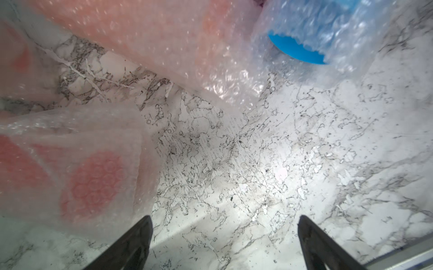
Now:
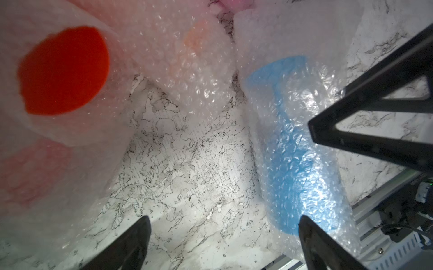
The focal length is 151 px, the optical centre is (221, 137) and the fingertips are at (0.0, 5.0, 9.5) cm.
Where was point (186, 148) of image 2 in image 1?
[223, 146]
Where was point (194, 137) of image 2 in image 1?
[230, 133]
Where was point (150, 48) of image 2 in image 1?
[170, 45]
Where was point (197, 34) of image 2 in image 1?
[215, 10]
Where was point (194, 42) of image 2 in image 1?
[214, 19]
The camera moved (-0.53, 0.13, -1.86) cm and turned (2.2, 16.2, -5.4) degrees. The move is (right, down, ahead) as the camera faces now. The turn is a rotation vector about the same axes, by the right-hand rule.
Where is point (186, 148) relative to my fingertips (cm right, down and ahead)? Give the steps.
In image 1: (223, 146)
Lens distortion: small
Corrected for the turn = (223, 146) rotated by (-2.2, -16.2, 5.4) degrees = (178, 150)
Shift in x = 178 − 186 = -8 px, too small to triangulate
Depth by eye ≈ 20.2 cm
Right of the camera ≈ -4.7 cm
Down from the camera ≈ 1.3 cm
Offset = (right, down, depth) − fingertips = (-4.7, 1.3, 20.2) − (0.0, 5.0, 9.5) = (-4.7, -3.7, 10.7) cm
Would the fingertips close on that exact spot? no
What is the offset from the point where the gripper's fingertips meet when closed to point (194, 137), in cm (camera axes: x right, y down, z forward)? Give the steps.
In image 1: (230, 133)
Lens distortion: small
Corrected for the turn = (230, 133) rotated by (-2.2, -16.2, 5.4) degrees = (187, 138)
Shift in x = 187 − 194 = -7 px, too small to triangulate
Depth by eye ≈ 20.4 cm
Right of the camera = (x − centre x) × depth ÷ focal length = (194 − 221) × 20.4 ÷ 151 = -3.6 cm
Down from the camera = (y − centre y) × depth ÷ focal length = (137 − 137) × 20.4 ÷ 151 = 0.0 cm
Offset = (right, down, depth) − fingertips = (-3.6, 0.0, 20.4) − (0.0, 5.0, 9.5) = (-3.6, -5.0, 10.9) cm
Would the fingertips close on that exact spot? no
